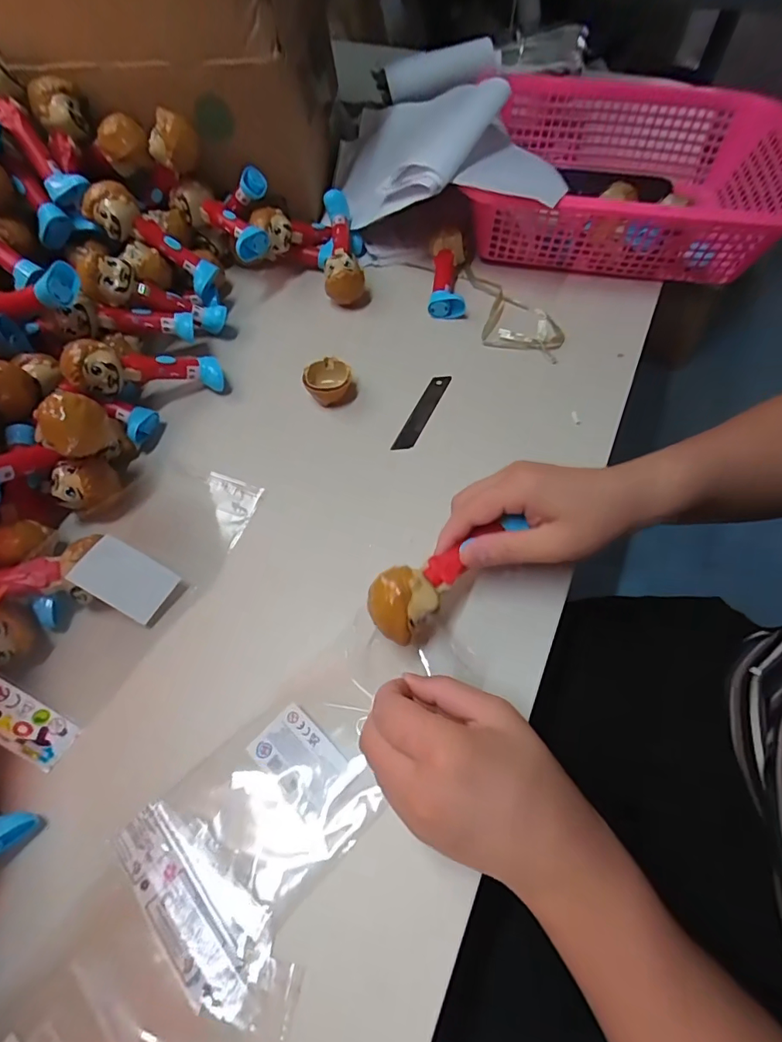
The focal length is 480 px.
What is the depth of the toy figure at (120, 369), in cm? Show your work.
Edge pixels: (58, 363), (227, 387)
Physical span ≈ 15.1 cm
Span in the image = √((227 - 58)² + (387 - 363)²) = 171 px
Depth = focal length · physical span / span in the image = 480 · 15.1 / 171 = 42.4 cm
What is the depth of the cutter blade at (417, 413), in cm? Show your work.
Edge pixels: (444, 376), (400, 450)
Physical span ≈ 8.0 cm
Span in the image = √((444 - 400)² + (450 - 376)²) = 86 px
Depth = focal length · physical span / span in the image = 480 · 8.0 / 86 = 44.7 cm
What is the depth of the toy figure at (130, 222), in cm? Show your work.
Edge pixels: (91, 186), (213, 293)
Physical span ≈ 15.8 cm
Span in the image = √((213 - 91)² + (293 - 186)²) = 162 px
Depth = focal length · physical span / span in the image = 480 · 15.8 / 162 = 46.8 cm
